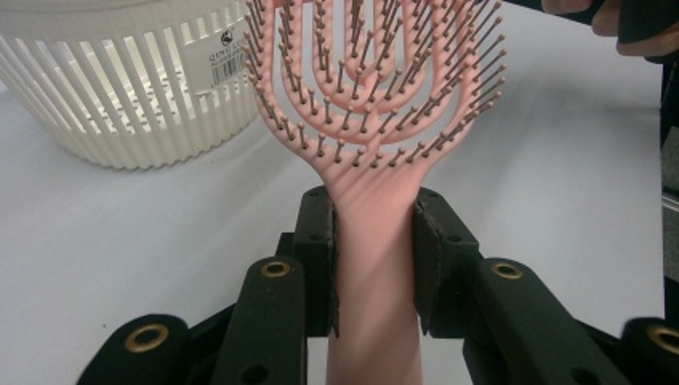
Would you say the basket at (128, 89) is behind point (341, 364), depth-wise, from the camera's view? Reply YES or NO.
YES
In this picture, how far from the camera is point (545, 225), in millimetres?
210 mm
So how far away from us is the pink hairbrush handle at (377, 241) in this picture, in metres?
0.081 m
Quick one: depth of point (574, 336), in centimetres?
5.3 cm
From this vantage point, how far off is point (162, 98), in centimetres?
17.2 cm
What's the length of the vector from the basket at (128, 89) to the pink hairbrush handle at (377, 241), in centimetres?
14.9 cm
